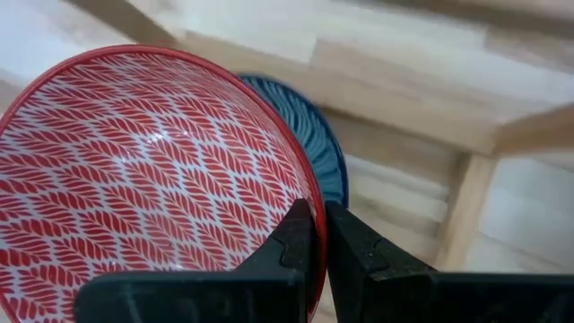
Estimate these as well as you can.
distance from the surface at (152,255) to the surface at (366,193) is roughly 15 cm
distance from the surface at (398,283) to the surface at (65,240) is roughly 14 cm
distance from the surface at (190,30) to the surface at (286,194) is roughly 20 cm
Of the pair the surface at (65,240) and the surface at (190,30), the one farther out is the surface at (190,30).
